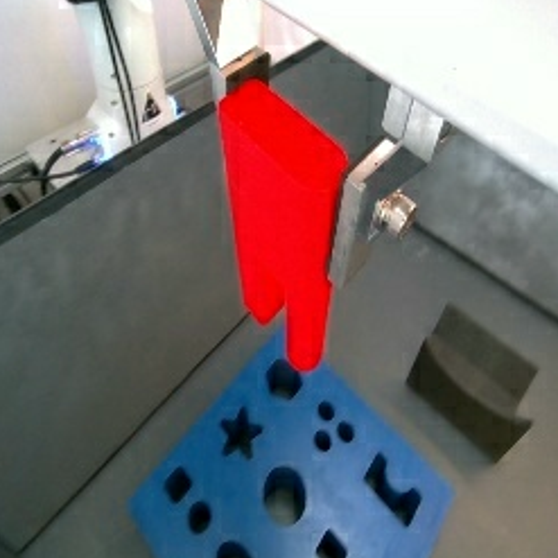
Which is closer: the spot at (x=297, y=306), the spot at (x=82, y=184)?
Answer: spot at (x=297, y=306)
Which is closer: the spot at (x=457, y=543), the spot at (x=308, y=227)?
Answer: spot at (x=308, y=227)
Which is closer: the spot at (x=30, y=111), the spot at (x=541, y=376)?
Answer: spot at (x=541, y=376)
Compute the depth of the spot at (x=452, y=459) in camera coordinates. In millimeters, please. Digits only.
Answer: 418
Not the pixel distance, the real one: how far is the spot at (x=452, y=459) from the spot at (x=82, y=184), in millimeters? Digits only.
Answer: 503
